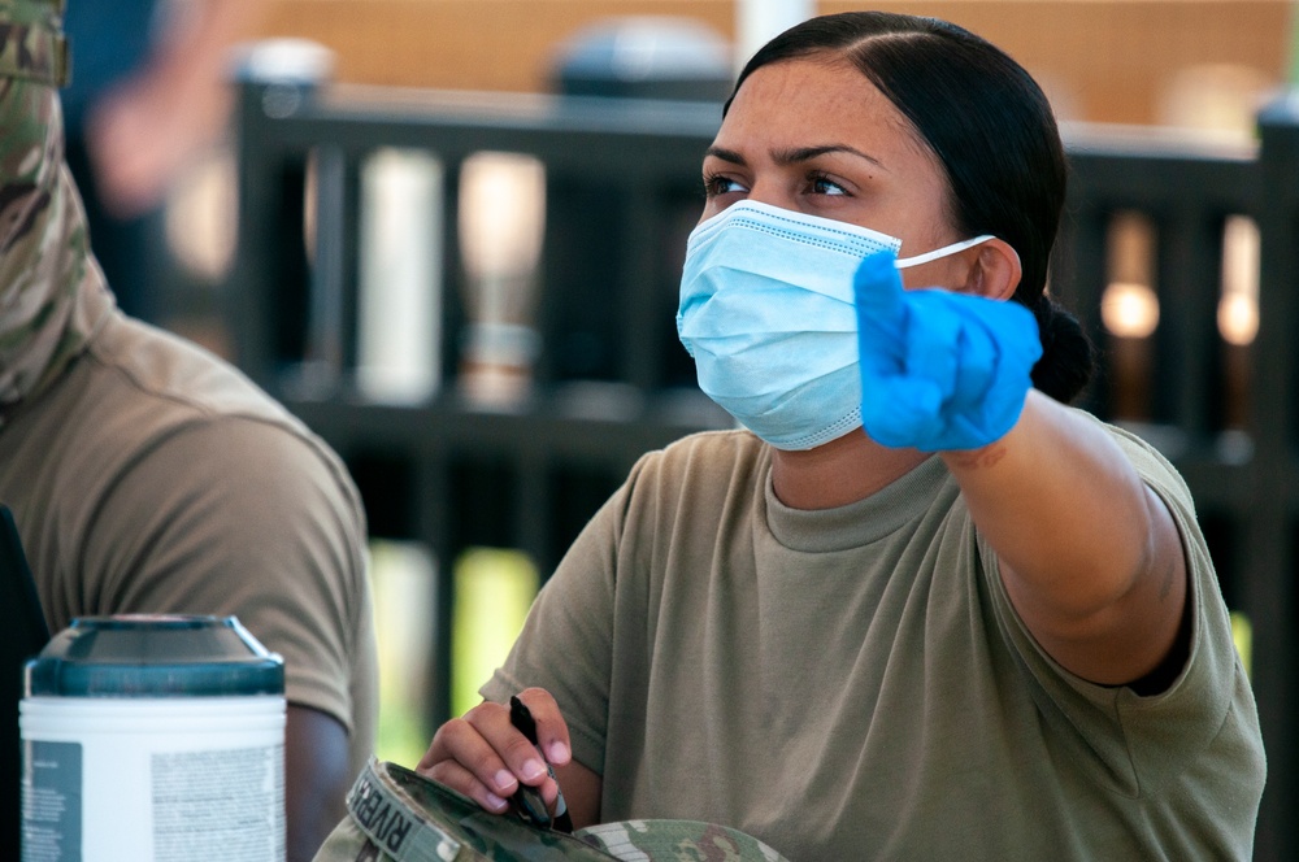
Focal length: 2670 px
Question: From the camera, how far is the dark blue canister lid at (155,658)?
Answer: 1.34 metres

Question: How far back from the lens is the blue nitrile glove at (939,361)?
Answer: 1.16 metres

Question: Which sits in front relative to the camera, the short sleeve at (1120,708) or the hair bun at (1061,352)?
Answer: the short sleeve

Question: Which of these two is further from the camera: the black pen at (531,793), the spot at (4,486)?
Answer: the spot at (4,486)

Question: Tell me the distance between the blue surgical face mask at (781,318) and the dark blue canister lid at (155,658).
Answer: 0.40 metres

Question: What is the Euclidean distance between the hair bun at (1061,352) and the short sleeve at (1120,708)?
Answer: 0.31 metres

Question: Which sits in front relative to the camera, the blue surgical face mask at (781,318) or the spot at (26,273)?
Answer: the blue surgical face mask at (781,318)

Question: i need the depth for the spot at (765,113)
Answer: 1.57 metres

